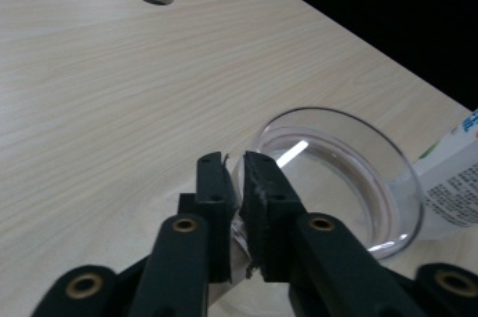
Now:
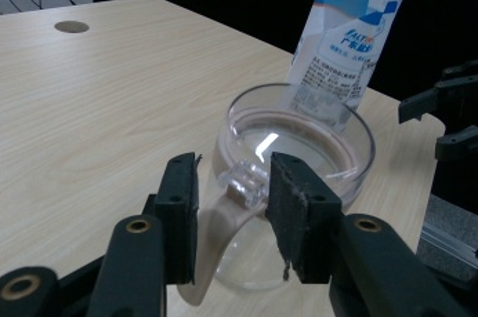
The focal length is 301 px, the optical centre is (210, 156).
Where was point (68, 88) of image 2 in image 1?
[160, 84]
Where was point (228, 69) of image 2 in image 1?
[326, 74]
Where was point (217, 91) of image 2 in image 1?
[317, 105]
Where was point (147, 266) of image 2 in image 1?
on the gripper
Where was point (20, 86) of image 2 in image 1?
[110, 75]
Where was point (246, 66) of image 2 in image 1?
[345, 72]
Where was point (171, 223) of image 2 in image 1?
on the gripper
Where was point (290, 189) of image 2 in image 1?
on the gripper
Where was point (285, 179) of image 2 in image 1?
on the gripper
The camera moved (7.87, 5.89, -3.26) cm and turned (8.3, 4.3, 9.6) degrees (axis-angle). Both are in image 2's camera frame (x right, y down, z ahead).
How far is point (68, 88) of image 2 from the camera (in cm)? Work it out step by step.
Same point in image 1: (160, 84)
Lens distortion: small
With the camera's turn undone = (160, 84) rotated by (-8.3, -4.3, -9.6) degrees = (130, 139)
Parallax in x = 130 - 68 = 62 px
Pixels from centre = 130 - 210 = -80 px
Depth = (focal length * move right - pixels from centre * move ahead) / parallax = (301 * 7.87 - (-80) * (-3.26)) / 62 = (2368.87 - 260.8) / 62 = 2108.07 / 62 = 34.0 cm
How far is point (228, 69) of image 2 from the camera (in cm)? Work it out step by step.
Same point in image 1: (326, 74)
Lens distortion: small
With the camera's turn undone = (326, 74) rotated by (-8.3, -4.3, -9.6) degrees = (287, 105)
Parallax in x = 287 - 228 = 59 px
Pixels from centre = 287 - 210 = 77 px
Depth = (focal length * move right - pixels from centre * move ahead) / parallax = (301 * 7.87 - 77 * (-3.26)) / 59 = (2368.87 - (-251.02)) / 59 = 2619.89 / 59 = 44.4 cm
